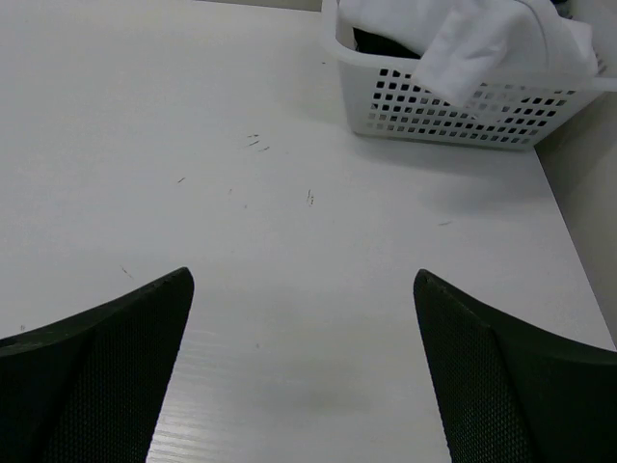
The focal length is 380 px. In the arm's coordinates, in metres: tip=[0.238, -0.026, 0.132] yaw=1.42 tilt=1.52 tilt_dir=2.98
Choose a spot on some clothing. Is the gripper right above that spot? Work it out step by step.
Clothing: at (482, 43)
Where the gripper would land: (298, 370)
Error right in the picture ≈ 0.107 m
Error up in the picture ≈ 0.156 m
Picture right, in the arm's axes = (cos(yaw), sin(yaw)) = (cos(1.42), sin(1.42)) = (0.150, 0.989)
Picture up, in the arm's axes = (-sin(yaw), cos(yaw)) = (-0.989, 0.150)
Move = error right · picture right + error up · picture up = 0.107 · (0.150, 0.989) + 0.156 · (-0.989, 0.150) = (-0.138, 0.129) m
Target = tip + move = (0.238, -0.026) + (-0.138, 0.129) = (0.100, 0.103) m
Distance to move = √((-0.138)² + 0.129²) = 0.189 m
Lined up (within 0.02 m)? 0.189 ≥ 0.02, so no
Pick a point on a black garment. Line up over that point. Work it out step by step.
Black garment: at (386, 43)
Where the gripper would land: (298, 370)
Error right in the picture ≈ 0.074 m
Error up in the picture ≈ 0.289 m
Picture right, in the arm's axes = (cos(yaw), sin(yaw)) = (cos(1.42), sin(1.42)) = (0.150, 0.989)
Picture up, in the arm's axes = (-sin(yaw), cos(yaw)) = (-0.989, 0.150)
Move = error right · picture right + error up · picture up = 0.074 · (0.150, 0.989) + 0.289 · (-0.989, 0.150) = (-0.275, 0.117) m
Target = tip + move = (0.238, -0.026) + (-0.275, 0.117) = (-0.037, 0.091) m
Distance to move = √((-0.275)² + 0.117²) = 0.299 m
Lined up already (within 0.02 m)? 0.299 ≥ 0.02, so no
